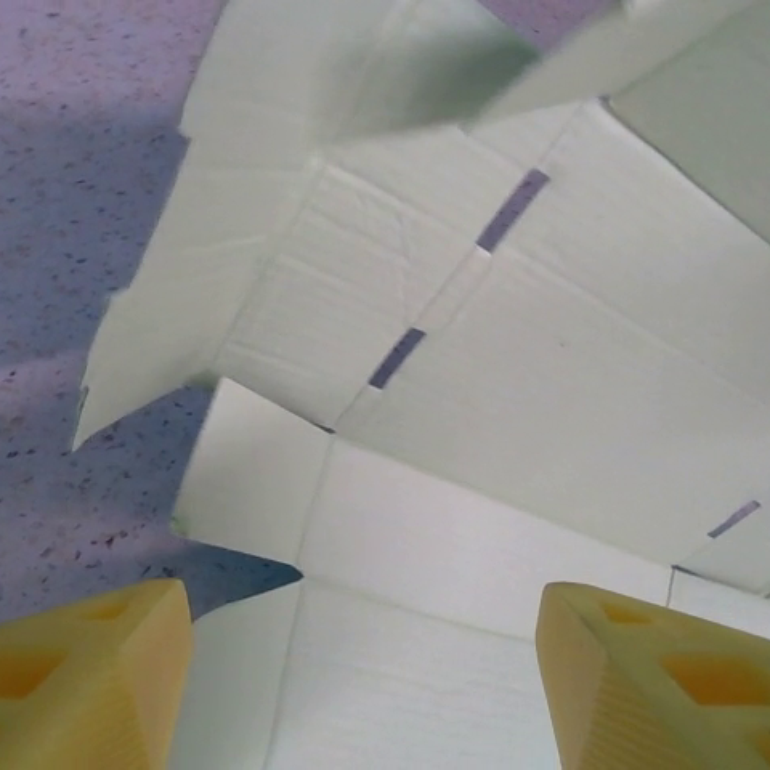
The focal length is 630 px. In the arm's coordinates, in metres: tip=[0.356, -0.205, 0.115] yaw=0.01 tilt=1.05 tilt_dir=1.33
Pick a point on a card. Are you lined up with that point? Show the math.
Card: pixel (515, 482)
Spot straight below the gripper: (245, 663)
Gap right in the picture ≈ 0.079 m
Gap up in the picture ≈ 0.056 m
Picture right, in the arm's axes = (cos(yaw), sin(yaw)) = (cos(0.01), sin(0.01)) = (1.000, 0.010)
Picture up, in the arm's axes = (-sin(yaw), cos(yaw)) = (-0.010, 1.000)
Move = gap right * picture right + gap up * picture up = 0.079 * (1.000, 0.010) + 0.056 * (-0.010, 1.000) = (0.078, 0.057) m
Goal = tip + move = (0.356, -0.205) + (0.078, 0.057) = (0.434, -0.148) m
Length of the move = sqrt(0.078^2 + 0.057^2) = 0.097 m
Lined up (within 0.02 m)? 0.097 >= 0.02, so no
